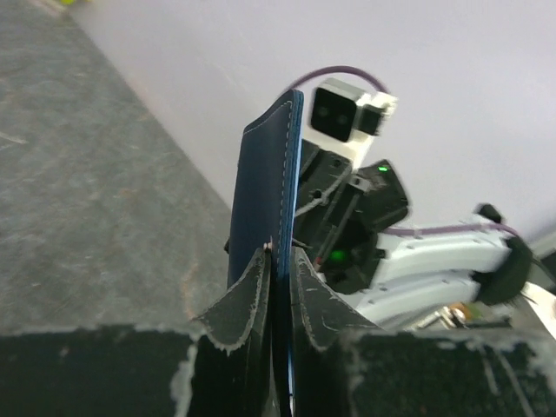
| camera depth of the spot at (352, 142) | 32.0 cm. |
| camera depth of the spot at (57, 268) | 37.9 cm. |
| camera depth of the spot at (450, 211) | 76.8 cm. |
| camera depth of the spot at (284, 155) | 13.3 cm. |
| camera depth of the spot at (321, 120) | 31.8 cm. |
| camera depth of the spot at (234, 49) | 74.4 cm. |
